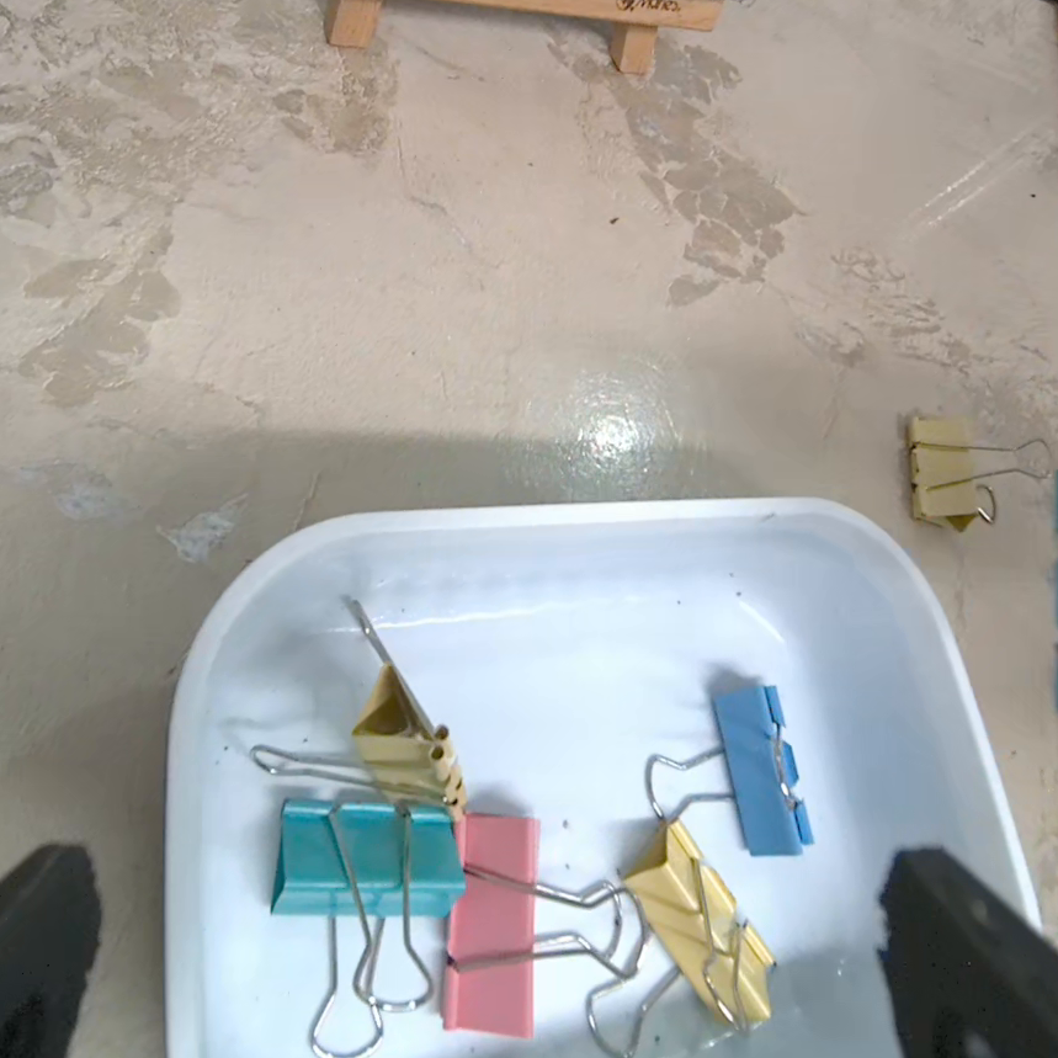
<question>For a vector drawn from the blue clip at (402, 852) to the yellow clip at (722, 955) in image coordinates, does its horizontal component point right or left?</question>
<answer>right</answer>
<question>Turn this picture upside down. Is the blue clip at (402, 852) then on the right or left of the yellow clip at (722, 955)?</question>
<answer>right</answer>
